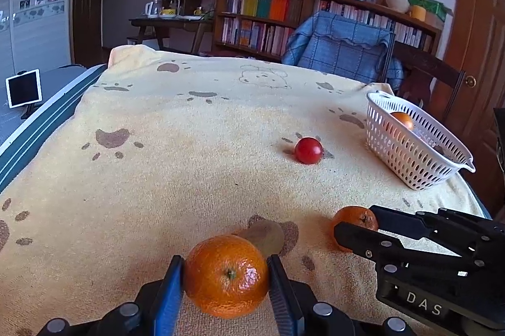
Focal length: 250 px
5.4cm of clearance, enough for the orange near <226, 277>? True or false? true
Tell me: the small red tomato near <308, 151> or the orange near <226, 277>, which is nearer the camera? orange
